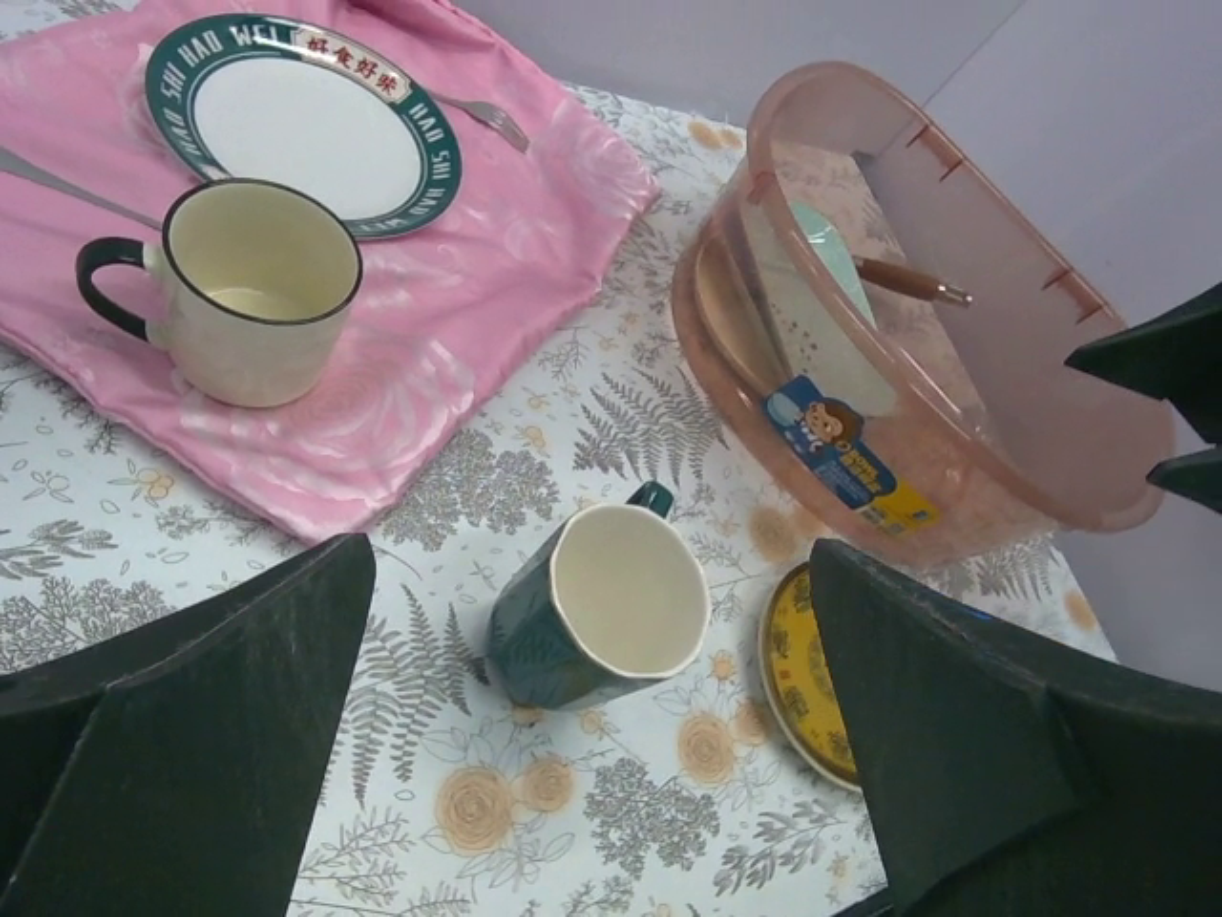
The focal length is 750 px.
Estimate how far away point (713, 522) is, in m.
0.53
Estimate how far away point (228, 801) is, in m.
0.09
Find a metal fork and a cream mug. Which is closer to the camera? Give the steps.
Metal fork: at (485, 113), depth ≈ 60.7 cm
Cream mug: at (256, 266), depth ≈ 40.3 cm
Depths: 40.3 < 60.7
Closer: cream mug
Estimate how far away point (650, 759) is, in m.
0.42
